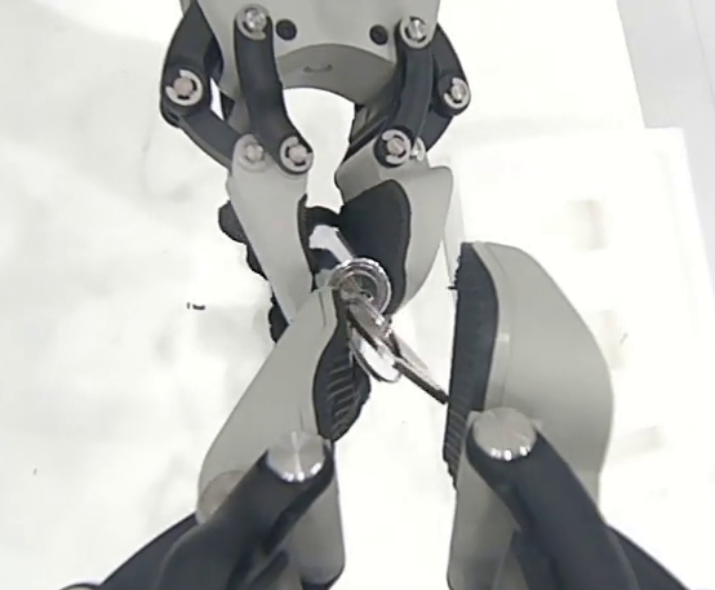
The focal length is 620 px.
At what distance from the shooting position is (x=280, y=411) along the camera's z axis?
100 mm

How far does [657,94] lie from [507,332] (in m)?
1.360

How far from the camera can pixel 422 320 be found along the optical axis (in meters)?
0.468

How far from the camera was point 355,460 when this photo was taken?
455mm

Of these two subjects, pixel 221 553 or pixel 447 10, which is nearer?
pixel 221 553

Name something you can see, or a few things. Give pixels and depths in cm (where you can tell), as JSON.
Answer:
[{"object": "lock", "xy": [362, 274], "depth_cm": 17.5}, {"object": "key", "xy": [377, 337]}]

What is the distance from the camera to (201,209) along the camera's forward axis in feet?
1.458

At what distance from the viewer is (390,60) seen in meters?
0.176

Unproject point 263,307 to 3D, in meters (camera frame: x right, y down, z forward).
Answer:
(-0.069, 0.009, 0.448)

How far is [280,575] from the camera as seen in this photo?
7.9 cm

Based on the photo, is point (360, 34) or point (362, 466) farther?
point (362, 466)

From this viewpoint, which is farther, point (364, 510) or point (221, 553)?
point (364, 510)

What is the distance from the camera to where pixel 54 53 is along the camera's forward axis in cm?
43.5

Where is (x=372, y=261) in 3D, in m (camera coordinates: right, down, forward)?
(0.003, -0.009, 0.177)

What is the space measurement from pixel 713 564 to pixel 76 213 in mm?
581

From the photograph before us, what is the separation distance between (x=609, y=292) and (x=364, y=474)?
9.19 inches

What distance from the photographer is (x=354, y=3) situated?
17.2cm

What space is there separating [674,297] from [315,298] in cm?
43.4
